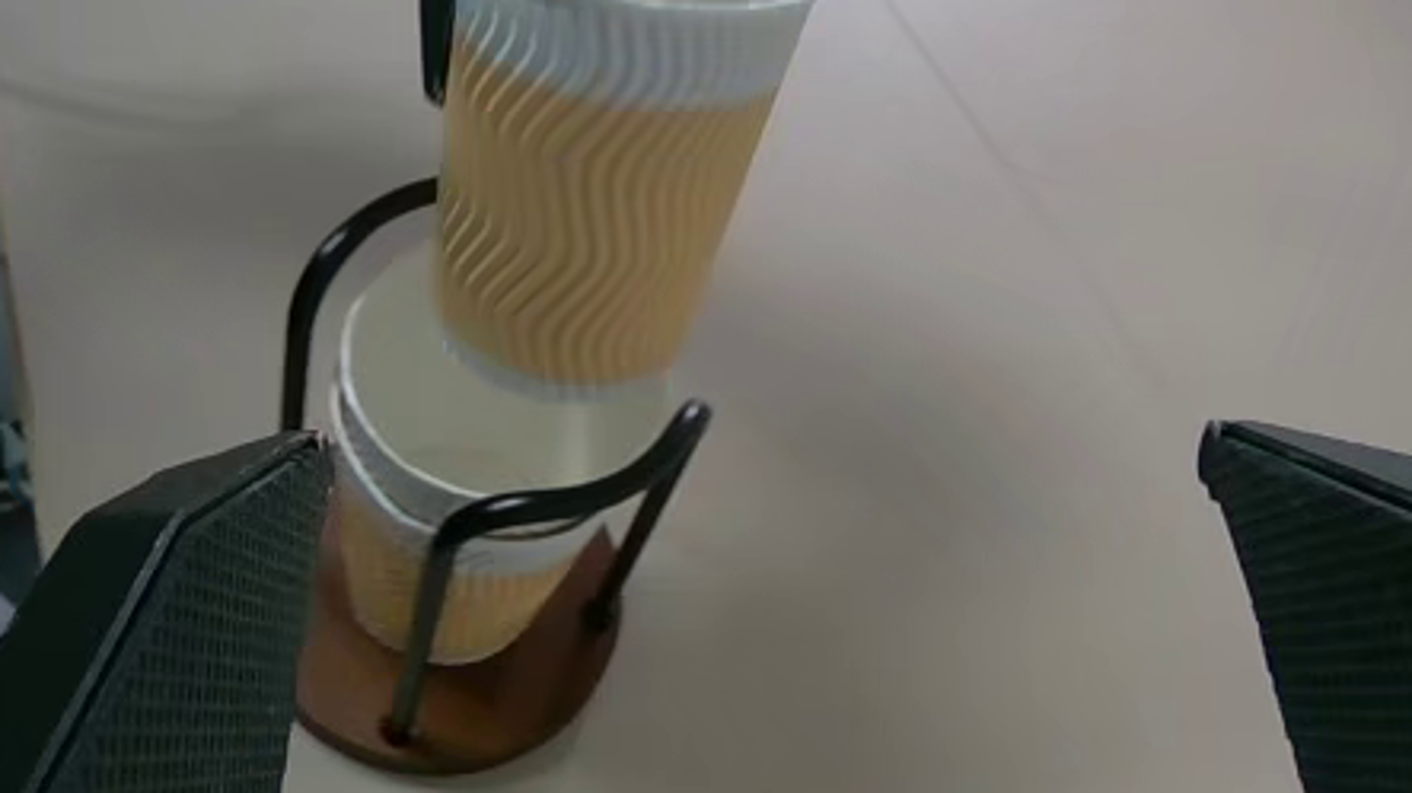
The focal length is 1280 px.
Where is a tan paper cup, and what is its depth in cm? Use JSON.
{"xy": [616, 93], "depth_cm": 20.3}
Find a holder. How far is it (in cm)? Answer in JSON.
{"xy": [396, 711], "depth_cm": 31.2}
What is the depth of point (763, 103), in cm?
22.0
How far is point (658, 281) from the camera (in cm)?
23.5
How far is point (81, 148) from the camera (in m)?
0.42
